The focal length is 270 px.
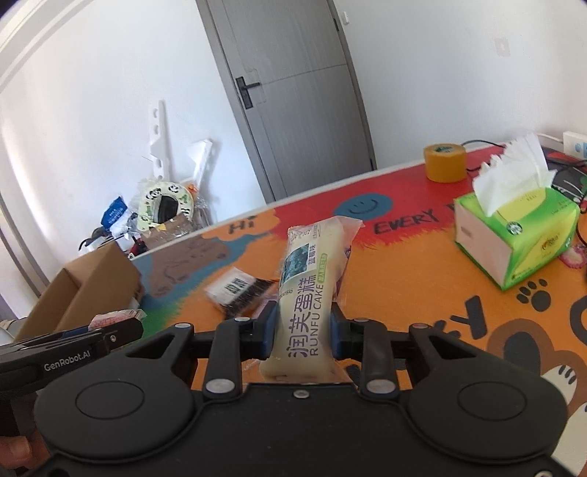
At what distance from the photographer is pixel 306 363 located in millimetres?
111

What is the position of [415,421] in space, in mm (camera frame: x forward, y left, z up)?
(43, -23, -36)

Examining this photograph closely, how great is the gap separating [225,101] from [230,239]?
4.867ft

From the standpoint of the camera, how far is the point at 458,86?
2.333 ft

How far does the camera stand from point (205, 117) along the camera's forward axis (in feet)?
5.24

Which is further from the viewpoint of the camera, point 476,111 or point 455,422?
point 476,111

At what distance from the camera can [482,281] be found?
0.23 metres

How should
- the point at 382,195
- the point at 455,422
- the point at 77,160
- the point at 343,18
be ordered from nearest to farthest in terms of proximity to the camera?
1. the point at 455,422
2. the point at 382,195
3. the point at 343,18
4. the point at 77,160

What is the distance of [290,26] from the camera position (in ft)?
4.51

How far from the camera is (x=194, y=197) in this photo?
1595mm

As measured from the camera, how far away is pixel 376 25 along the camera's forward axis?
100.3 centimetres

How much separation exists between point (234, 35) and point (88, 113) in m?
1.19

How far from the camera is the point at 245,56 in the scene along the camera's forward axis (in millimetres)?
1441

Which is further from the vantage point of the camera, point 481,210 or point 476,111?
point 476,111

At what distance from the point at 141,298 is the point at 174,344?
0.36m

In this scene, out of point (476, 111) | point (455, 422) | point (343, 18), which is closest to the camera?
point (455, 422)

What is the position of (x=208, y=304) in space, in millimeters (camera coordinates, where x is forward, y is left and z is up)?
(324, 116, -78)

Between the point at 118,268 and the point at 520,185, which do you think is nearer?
the point at 520,185

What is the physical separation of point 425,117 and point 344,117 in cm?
81.4

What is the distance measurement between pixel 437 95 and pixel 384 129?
2.190 ft

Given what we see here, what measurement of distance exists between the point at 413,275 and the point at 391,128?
1.40 meters

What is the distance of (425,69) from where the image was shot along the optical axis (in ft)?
2.79

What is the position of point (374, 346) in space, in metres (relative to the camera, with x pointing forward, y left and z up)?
(0.077, -0.022, -0.032)
